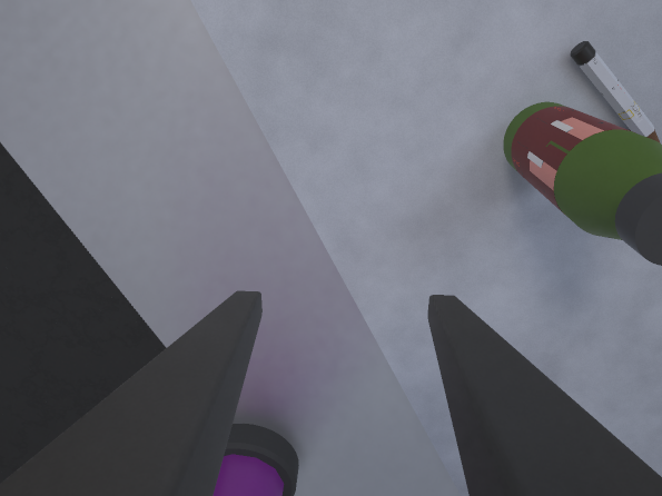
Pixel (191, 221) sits 20cm from the gripper's fingertips.
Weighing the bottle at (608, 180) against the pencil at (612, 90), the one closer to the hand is the bottle.
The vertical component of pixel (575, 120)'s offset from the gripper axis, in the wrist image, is 3cm up.
